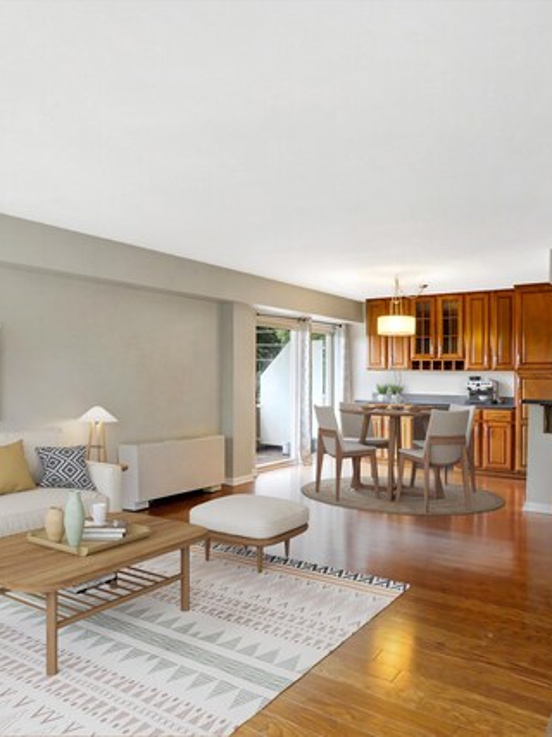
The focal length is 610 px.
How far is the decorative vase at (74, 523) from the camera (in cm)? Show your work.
Edges: (75, 490), (73, 548)
Actual span ≈ 28.8 cm
Apparent span = √((75 - 73)² + (548 - 490)²) = 58 px
Depth = focal length × actual span / apparent span = 610 × 28.8 / 58 = 302.9 cm
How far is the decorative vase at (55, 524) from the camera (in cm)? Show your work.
Edges: (53, 506), (53, 541)
Actual span ≈ 18.0 cm
Apparent span = 541 - 506 = 35 px
Depth = focal length × actual span / apparent span = 610 × 18.0 / 35 = 313.7 cm
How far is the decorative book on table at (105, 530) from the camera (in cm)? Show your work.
Edges: (82, 531), (128, 529)
Actual span ≈ 23.8 cm
Apparent span = √((128 - 82)² + (531 - 529)²) = 46 px
Depth = focal length × actual span / apparent span = 610 × 23.8 / 46 = 315.6 cm
